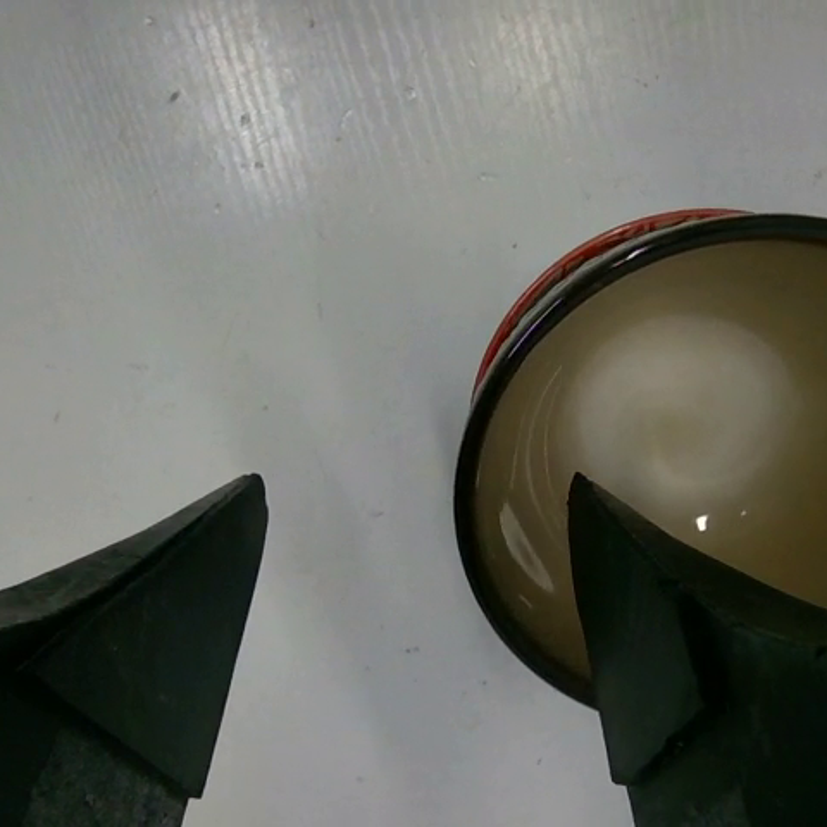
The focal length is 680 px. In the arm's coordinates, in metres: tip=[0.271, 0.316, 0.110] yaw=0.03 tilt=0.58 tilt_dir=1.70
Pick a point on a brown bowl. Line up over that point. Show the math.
Brown bowl: at (717, 431)
Spot straight below the gripper: (443, 383)
Offset right in the picture ≈ 0.081 m
Offset up in the picture ≈ 0.000 m
Picture right, in the arm's axes = (cos(yaw), sin(yaw)) = (cos(0.03), sin(0.03)) = (1.000, 0.030)
Picture up, in the arm's axes = (-sin(yaw), cos(yaw)) = (-0.030, 1.000)
Move = offset right × picture right + offset up × picture up = 0.081 × (1.000, 0.030) + 0.000 × (-0.030, 1.000) = (0.081, 0.002) m
New position = tip + move = (0.271, 0.316) + (0.081, 0.002) = (0.352, 0.318) m
Distance to move = √(0.081² + 0.002²) = 0.081 m
Lined up before moving (within 0.02 m)? 0.081 ≥ 0.02, so no
